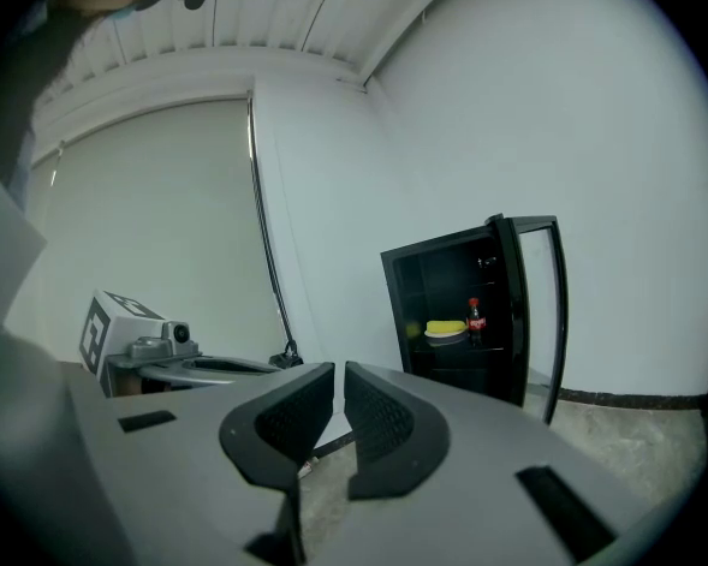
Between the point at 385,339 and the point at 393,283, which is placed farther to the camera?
the point at 385,339

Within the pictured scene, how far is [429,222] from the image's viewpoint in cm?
119.9

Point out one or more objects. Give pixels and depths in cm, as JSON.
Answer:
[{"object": "cola bottle", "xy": [475, 316], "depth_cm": 54.4}]

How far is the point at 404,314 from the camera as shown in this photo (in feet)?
2.05

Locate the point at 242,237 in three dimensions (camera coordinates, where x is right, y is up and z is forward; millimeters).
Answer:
(-620, 251, 889)

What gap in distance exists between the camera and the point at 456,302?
0.74 metres

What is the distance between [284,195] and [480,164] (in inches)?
45.08

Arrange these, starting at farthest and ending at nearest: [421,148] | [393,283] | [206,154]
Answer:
[421,148]
[206,154]
[393,283]

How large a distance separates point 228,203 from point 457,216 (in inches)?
55.00

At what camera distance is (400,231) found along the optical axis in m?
1.23

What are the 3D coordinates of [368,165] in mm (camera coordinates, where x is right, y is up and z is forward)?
(109, 836, 1150)

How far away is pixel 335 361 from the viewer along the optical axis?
940 mm

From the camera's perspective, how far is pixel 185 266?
28.97 inches

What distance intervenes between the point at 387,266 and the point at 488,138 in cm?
101.7

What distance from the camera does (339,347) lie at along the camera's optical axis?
3.132ft

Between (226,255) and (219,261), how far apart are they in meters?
0.05

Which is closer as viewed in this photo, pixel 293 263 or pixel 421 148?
pixel 293 263

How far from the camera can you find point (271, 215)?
83.3 cm
